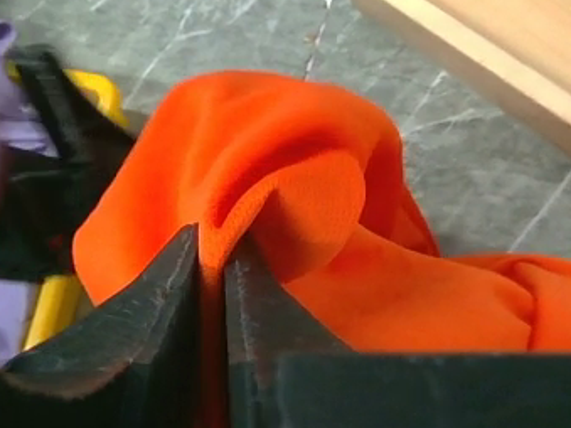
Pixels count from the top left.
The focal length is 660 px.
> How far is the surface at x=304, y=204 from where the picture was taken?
~139 millimetres
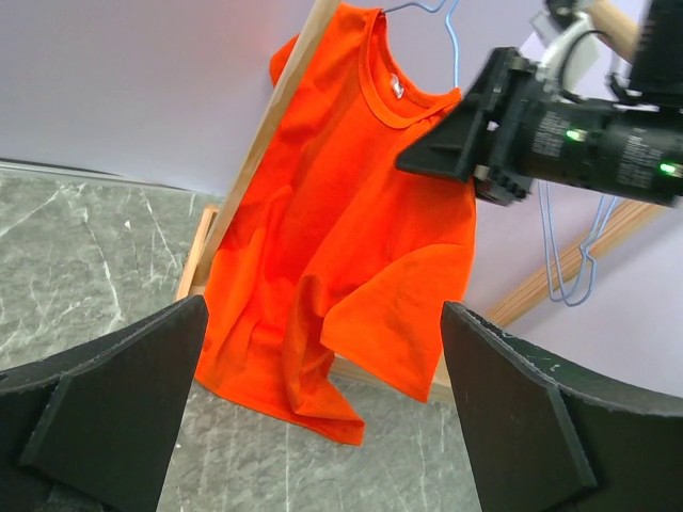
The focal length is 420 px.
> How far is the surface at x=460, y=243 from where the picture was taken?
~348 millimetres
